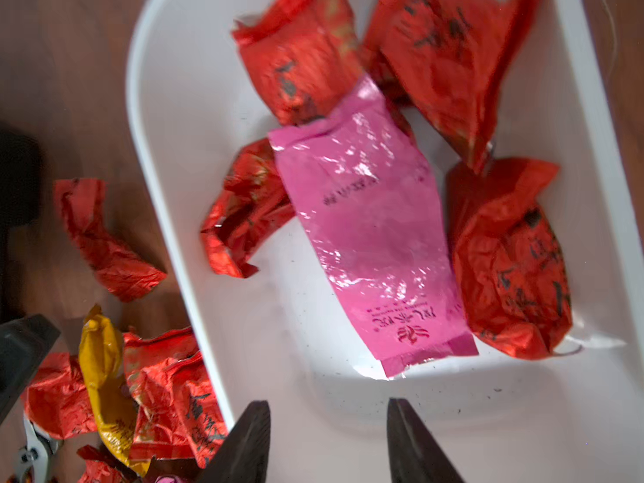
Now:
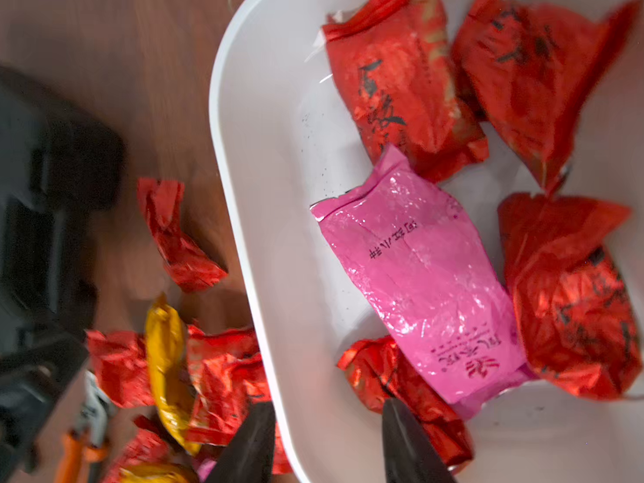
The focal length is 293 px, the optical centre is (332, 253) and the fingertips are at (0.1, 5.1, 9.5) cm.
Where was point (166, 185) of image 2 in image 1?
[84, 184]
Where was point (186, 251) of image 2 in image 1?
[115, 254]
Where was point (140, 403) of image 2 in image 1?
[83, 431]
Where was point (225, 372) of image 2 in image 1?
[168, 378]
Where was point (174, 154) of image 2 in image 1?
[97, 155]
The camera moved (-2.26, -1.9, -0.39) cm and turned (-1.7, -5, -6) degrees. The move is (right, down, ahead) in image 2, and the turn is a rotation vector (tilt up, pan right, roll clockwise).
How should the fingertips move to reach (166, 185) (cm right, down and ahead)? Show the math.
Same point in image 1: (84, 184)
Lens distortion: small
With the camera's turn undone = (84, 184) rotated by (1.7, 5, 6) degrees = (131, 157)
Disparity in x = 131 - 166 = -35 px
Pixels from centre = 131 - 332 = -201 px
Depth = (focal length × move right - pixels from centre × move ahead) / disparity = (293 × (-2.26) - (-201) × (-0.39)) / (-35) = (-662.18 - 78.39) / (-35) = -740.57 / (-35) = 21.2 cm
Right of the camera ≈ -12.0 cm
Down from the camera ≈ -4.6 cm
From the fingertips = (right, down, depth) - fingertips = (-12.0, -4.6, 21.2) - (0.1, 5.1, 9.5) = (-12.1, -9.7, 11.7) cm
If I closed now, would that point be between the fingertips? no
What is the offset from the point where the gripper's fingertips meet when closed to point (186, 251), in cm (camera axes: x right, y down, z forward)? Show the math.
Same point in image 1: (115, 254)
Lens distortion: small
With the camera's turn undone = (115, 254) rotated by (1.7, 5, 6) degrees = (153, 225)
Disparity in x = 153 - 186 = -33 px
Pixels from centre = 153 - 332 = -179 px
Depth = (focal length × move right - pixels from centre × move ahead) / disparity = (293 × (-2.26) - (-179) × (-0.39)) / (-33) = (-662.18 - 69.81) / (-33) = -731.99 / (-33) = 22.2 cm
Right of the camera = (x - centre x) × depth / focal length = (186 - 332) × 22.2 / 293 = -11.1 cm
Down from the camera = (y - centre y) × depth / focal length = (251 - 253) × 22.2 / 293 = -0.2 cm
From the fingertips = (right, down, depth) - fingertips = (-11.1, -0.2, 22.2) - (0.1, 5.1, 9.5) = (-11.2, -5.3, 12.7) cm
If I closed now, would that point be between the fingertips? no
